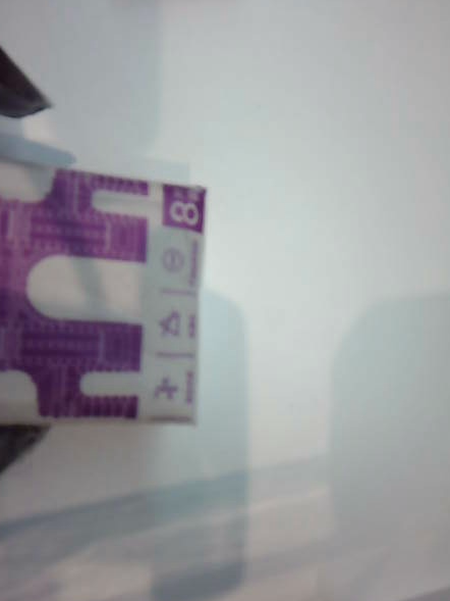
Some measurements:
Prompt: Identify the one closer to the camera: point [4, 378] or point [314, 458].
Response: point [4, 378]

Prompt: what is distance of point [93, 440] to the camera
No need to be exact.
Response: approx. 5 inches

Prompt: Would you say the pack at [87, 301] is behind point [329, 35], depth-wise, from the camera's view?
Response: no

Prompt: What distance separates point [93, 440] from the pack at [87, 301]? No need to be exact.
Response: approx. 2 inches

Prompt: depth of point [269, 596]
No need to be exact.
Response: approx. 5 inches

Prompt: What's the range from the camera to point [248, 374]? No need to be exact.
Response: approx. 5 inches

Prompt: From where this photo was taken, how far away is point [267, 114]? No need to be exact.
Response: approx. 6 inches

